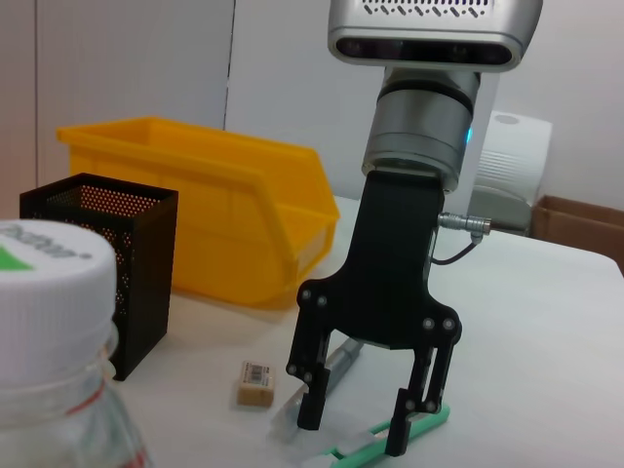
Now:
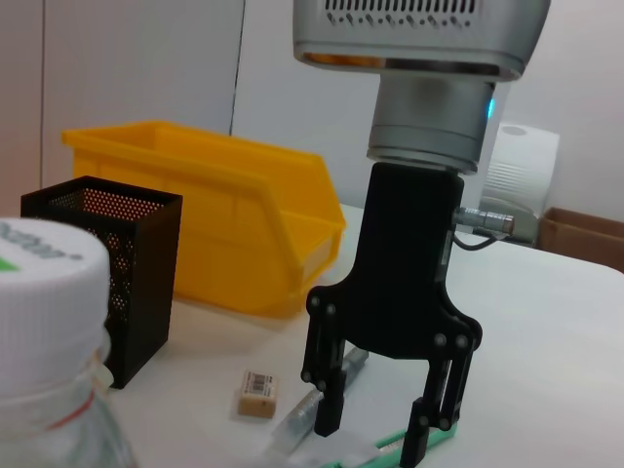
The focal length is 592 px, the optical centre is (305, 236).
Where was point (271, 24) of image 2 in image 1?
[262, 18]
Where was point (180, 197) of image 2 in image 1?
[176, 192]
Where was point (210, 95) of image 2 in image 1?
[203, 89]
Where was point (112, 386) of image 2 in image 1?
[114, 378]
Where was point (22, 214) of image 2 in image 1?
[22, 213]
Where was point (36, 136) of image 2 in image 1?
[31, 134]
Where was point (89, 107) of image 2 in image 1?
[83, 104]
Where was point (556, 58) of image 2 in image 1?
[547, 46]
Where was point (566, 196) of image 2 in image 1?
[559, 184]
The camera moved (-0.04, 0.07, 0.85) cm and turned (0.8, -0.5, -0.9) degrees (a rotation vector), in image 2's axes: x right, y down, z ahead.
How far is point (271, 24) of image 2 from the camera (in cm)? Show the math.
Same point in image 1: (262, 18)
Lens distortion: small
With the camera's turn undone = (262, 18) rotated by (-0.8, 0.5, 0.9) degrees = (271, 27)
Disparity in y = 27 - 24 = 3 px, too small to triangulate
Depth by eye ~ 90.8 cm
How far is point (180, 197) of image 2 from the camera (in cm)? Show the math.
Same point in image 1: (176, 192)
Lens distortion: small
With the camera's turn undone = (176, 192) rotated by (-0.8, 0.5, 0.9) degrees = (182, 198)
Disparity in x = 182 - 180 = 2 px, too small to triangulate
Depth by eye ~ 39.9 cm
